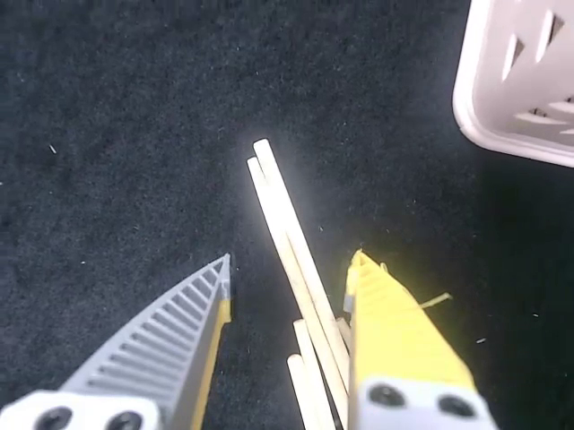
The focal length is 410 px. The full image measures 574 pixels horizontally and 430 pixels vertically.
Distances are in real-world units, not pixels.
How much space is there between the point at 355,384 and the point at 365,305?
29 millimetres

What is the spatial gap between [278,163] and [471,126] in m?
0.078

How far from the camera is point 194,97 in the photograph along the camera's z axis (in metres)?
0.159

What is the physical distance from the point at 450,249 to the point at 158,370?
12.4cm

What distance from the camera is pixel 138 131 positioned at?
0.519 ft

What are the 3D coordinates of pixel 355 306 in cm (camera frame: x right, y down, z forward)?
(2.1, 2.6, 11.0)

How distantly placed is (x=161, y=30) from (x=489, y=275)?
161 millimetres

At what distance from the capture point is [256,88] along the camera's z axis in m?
0.160

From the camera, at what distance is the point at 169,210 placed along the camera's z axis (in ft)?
0.520

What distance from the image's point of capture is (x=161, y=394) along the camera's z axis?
0.077 metres

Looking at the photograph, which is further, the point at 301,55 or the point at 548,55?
the point at 301,55

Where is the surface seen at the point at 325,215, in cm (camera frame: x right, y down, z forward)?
(1.9, 0.2, 16.1)

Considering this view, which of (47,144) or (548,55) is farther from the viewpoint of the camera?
(47,144)

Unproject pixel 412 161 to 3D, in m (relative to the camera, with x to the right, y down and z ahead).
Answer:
(0.054, -0.019, 0.163)

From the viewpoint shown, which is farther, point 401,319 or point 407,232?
point 407,232

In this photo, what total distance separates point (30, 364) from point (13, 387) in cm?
1.1

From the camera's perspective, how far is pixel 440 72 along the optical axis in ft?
0.535

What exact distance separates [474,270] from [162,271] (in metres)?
0.123

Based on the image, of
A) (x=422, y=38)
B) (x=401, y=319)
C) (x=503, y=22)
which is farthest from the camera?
(x=422, y=38)

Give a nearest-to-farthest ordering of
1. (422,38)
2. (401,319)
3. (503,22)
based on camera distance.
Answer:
(401,319), (503,22), (422,38)

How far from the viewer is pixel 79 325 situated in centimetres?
15.7

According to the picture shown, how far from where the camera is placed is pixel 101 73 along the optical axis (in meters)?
0.158

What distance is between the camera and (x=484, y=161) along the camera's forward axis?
0.164 m
